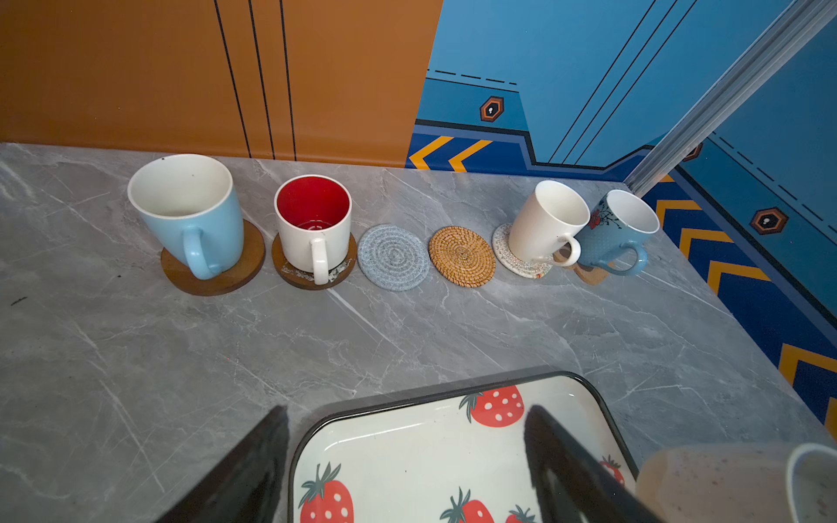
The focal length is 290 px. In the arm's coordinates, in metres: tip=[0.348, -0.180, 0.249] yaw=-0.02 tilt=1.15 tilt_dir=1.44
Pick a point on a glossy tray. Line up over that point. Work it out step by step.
Glossy tray: pixel (389, 435)
Where the gripper would land: (346, 480)
Gap right in the image ≈ 0.038 m
Gap up in the image ≈ 0.035 m
Image right, in the arm's axes = (cos(yaw), sin(yaw)) = (cos(-0.02), sin(-0.02)) = (1.000, -0.020)
Image up, in the arm's axes = (-sin(yaw), cos(yaw)) = (0.020, 1.000)
Move = gap right × image right + gap up × image up = 0.038 × (1.000, -0.020) + 0.035 × (0.020, 1.000) = (0.039, 0.034) m
Goal = tip + move = (0.348, -0.180) + (0.039, 0.034) = (0.387, -0.146) m
Length of the move = √(0.039² + 0.034²) = 0.052 m
Lined up to begin with (within 0.02 m)? 0.052 ≥ 0.02, so no
